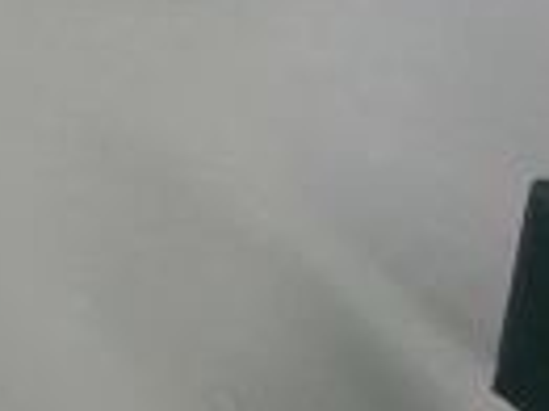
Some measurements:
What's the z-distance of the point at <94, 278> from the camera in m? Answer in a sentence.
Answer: The camera is 0.151 m from the point at <94, 278>.
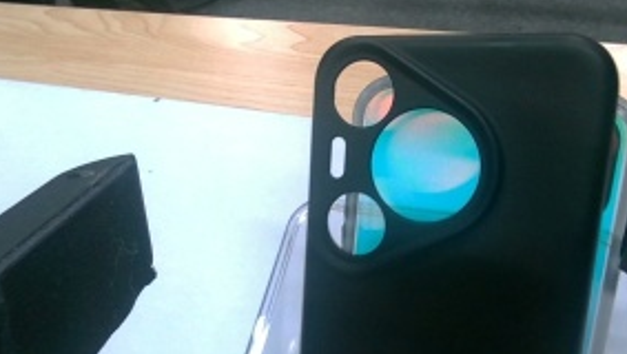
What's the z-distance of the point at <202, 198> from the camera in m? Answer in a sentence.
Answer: The camera is 0.260 m from the point at <202, 198>.
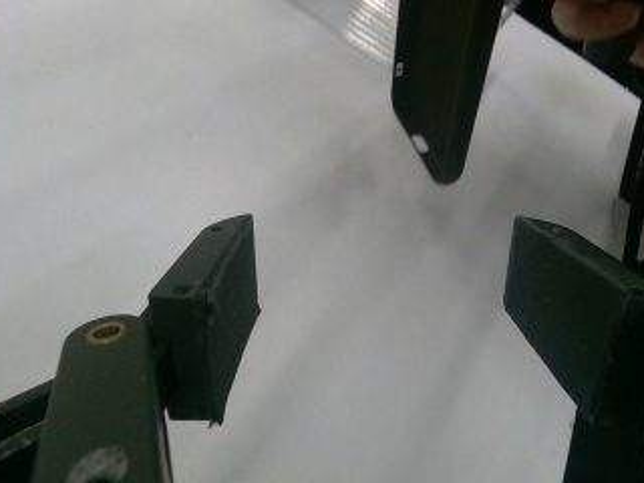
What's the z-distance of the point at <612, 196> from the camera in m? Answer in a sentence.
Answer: The camera is 0.337 m from the point at <612, 196>.
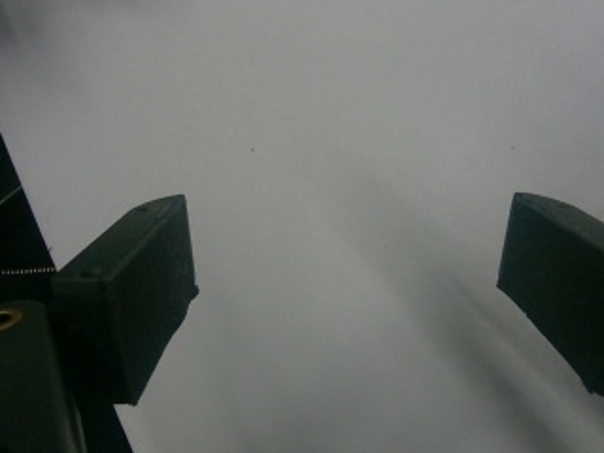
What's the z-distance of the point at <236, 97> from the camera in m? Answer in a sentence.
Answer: The camera is 0.211 m from the point at <236, 97>.
